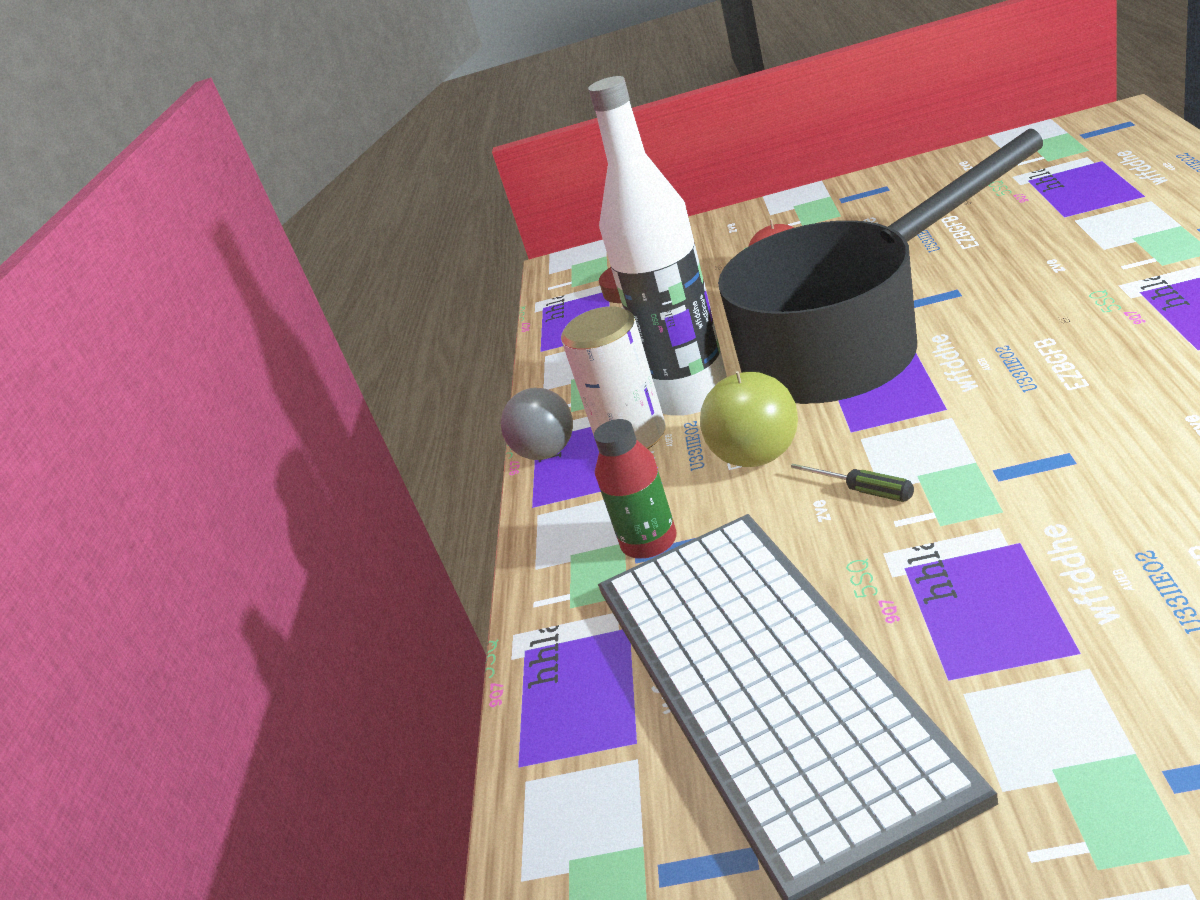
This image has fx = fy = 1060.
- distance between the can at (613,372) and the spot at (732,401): 4.4 inches
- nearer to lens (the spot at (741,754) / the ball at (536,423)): The spot at (741,754)
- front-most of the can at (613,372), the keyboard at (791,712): The keyboard
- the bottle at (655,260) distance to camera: 35.2 inches
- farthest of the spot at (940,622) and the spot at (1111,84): The spot at (1111,84)
